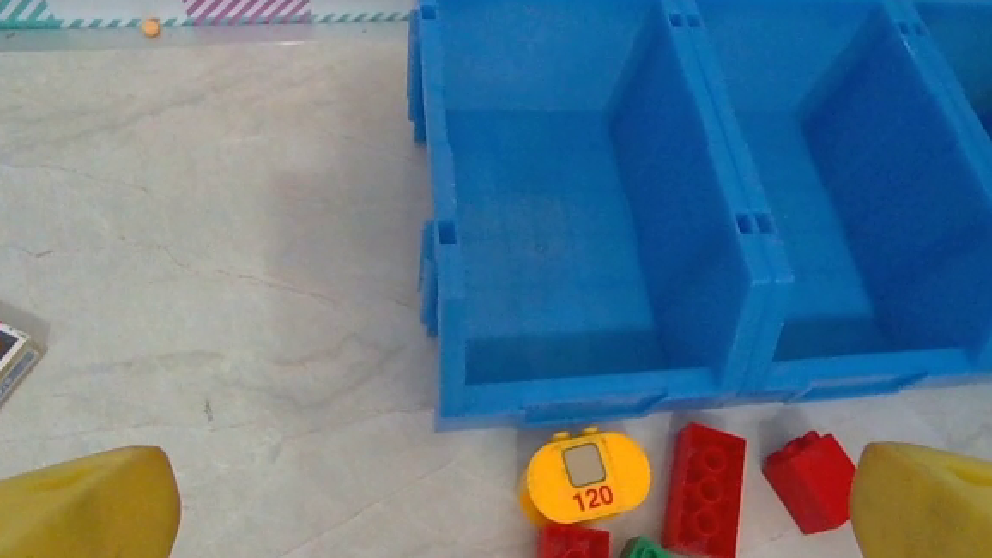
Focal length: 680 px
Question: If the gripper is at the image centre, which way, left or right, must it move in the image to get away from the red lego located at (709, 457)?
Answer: left

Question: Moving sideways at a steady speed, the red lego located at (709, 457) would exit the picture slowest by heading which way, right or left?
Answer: left

